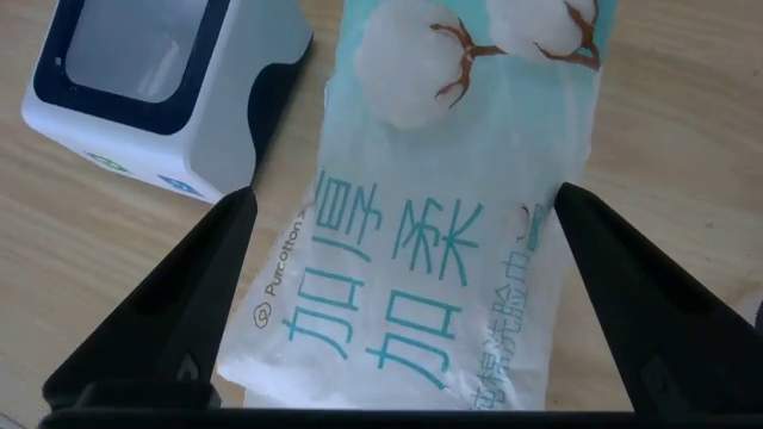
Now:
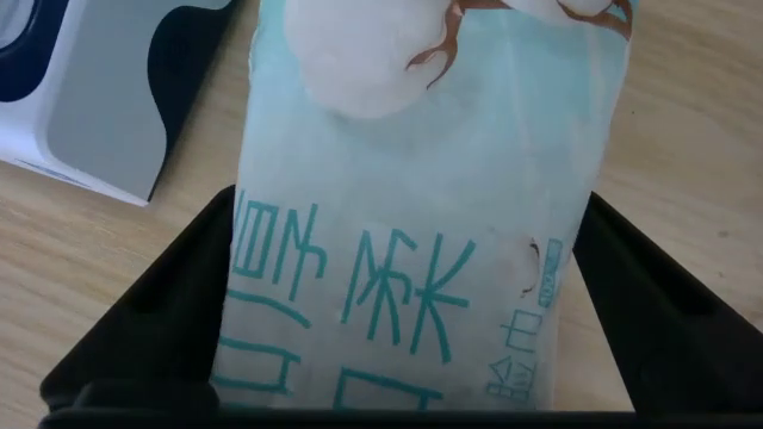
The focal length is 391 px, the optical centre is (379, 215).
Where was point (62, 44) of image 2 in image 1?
[200, 96]
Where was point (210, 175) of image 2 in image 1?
[286, 187]
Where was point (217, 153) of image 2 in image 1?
[292, 170]
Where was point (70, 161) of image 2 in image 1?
[199, 175]
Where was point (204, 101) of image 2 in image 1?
[282, 132]
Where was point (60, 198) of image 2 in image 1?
[177, 207]
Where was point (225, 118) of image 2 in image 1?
[298, 144]
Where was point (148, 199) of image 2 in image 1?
hidden
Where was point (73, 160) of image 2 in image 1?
[200, 174]
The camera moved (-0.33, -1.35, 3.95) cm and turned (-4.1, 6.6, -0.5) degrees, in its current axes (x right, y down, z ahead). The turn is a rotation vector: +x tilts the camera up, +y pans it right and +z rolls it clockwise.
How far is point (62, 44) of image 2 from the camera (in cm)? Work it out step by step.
Match in image 1: (200, 96)
Lens distortion: small
Without the rotation = (200, 96) rotated by (4.1, -6.6, 0.5) degrees = (138, 54)
Disparity in x = 138 - 62 = 76 px
Pixels from centre = 138 - 379 = -241 px
Depth = (focal length * move right - pixels from centre * move ahead) / disparity = (391 * (-0.33) - (-241) * 3.95) / 76 = (-129.03 - (-951.95)) / 76 = 822.92 / 76 = 10.8 cm
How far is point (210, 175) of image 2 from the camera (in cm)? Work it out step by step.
Match in image 1: (286, 187)
Lens distortion: small
Without the rotation = (286, 187) rotated by (4.1, -6.6, 0.5) degrees = (236, 156)
Disparity in x = 236 - 210 = 26 px
Pixels from centre = 236 - 379 = -143 px
Depth = (focal length * move right - pixels from centre * move ahead) / disparity = (391 * (-0.33) - (-143) * 3.95) / 26 = (-129.03 - (-564.85)) / 26 = 435.82 / 26 = 16.8 cm
